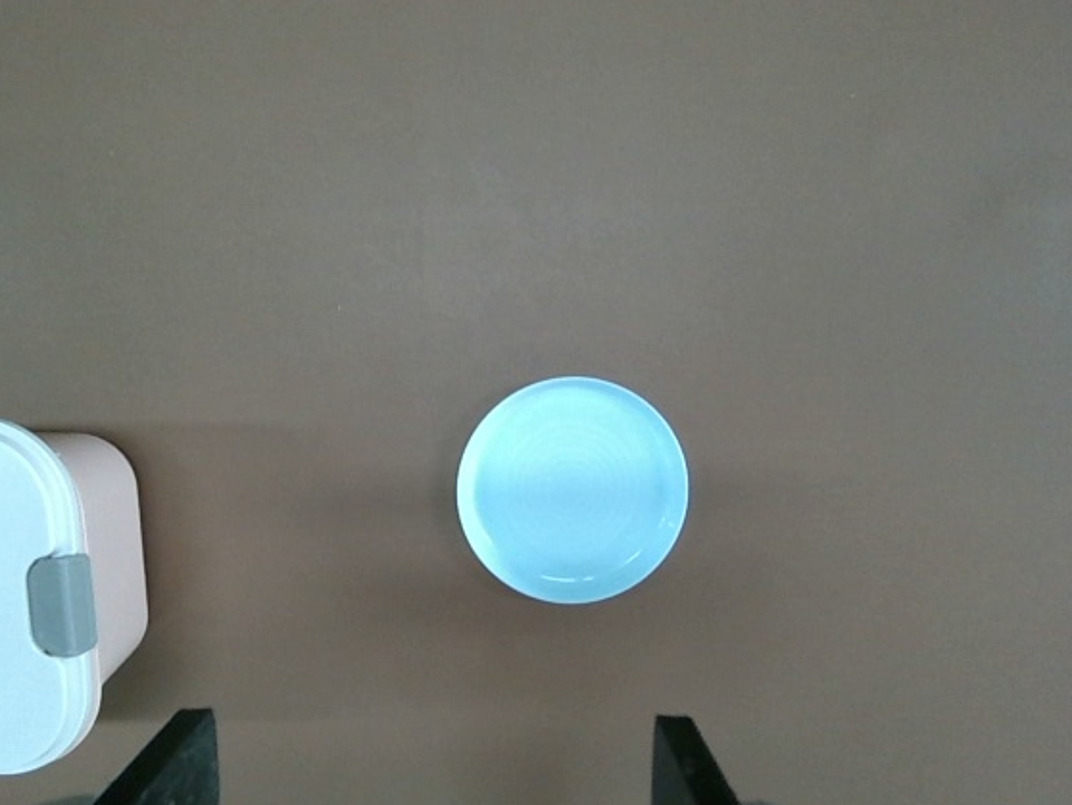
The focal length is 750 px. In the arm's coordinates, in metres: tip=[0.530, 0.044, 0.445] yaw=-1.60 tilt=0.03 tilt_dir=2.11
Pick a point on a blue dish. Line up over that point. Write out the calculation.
Blue dish: at (573, 488)
Where the gripper would land: (487, 463)
Gap right in the picture ≈ 0.070 m
Gap up in the picture ≈ -0.022 m
Picture right, in the arm's axes = (cos(yaw), sin(yaw)) = (cos(-1.60), sin(-1.60)) = (-0.029, -1.000)
Picture up, in the arm's axes = (-sin(yaw), cos(yaw)) = (1.000, -0.029)
Move = gap right × picture right + gap up × picture up = 0.070 × (-0.029, -1.000) + (-0.022) × (1.000, -0.029) = (-0.024, -0.069) m
Goal = tip + move = (0.530, 0.044) + (-0.024, -0.069) = (0.506, -0.025) m
Length of the move = √((-0.024)² + (-0.069)²) = 0.073 m
Lined up to begin with (within 0.02 m)? 0.073 ≥ 0.02, so no
